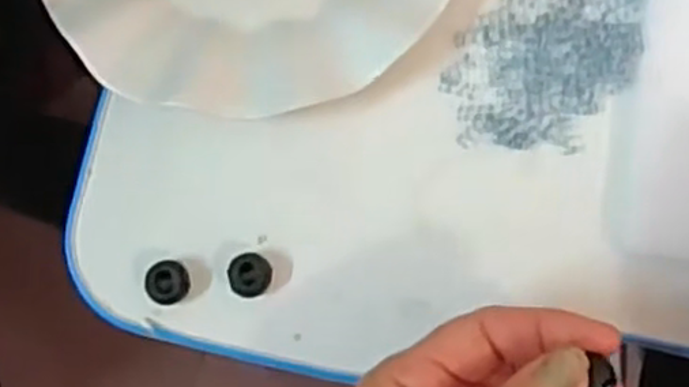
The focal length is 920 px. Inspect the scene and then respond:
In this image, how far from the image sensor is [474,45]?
390 millimetres

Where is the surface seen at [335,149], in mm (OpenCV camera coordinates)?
(-4, -19, 384)

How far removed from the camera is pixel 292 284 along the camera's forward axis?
1.241ft

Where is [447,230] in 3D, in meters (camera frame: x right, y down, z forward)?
(0.042, 0.015, 0.378)

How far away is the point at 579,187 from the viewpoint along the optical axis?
0.380 meters

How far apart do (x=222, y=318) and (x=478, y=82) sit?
0.475ft

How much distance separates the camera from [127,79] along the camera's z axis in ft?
1.202

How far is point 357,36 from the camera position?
0.375 m

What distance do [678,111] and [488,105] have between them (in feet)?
0.254

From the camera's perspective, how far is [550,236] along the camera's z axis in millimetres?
377

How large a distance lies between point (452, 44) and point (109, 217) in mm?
161

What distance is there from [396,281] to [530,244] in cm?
5.7

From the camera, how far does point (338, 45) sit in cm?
37.5

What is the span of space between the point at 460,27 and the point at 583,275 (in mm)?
116

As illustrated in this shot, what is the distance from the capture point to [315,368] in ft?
1.220

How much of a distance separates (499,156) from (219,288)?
0.128 meters

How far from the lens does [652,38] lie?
15.03 inches

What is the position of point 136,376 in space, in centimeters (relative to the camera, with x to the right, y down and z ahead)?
(-23.0, 20.3, 102.0)
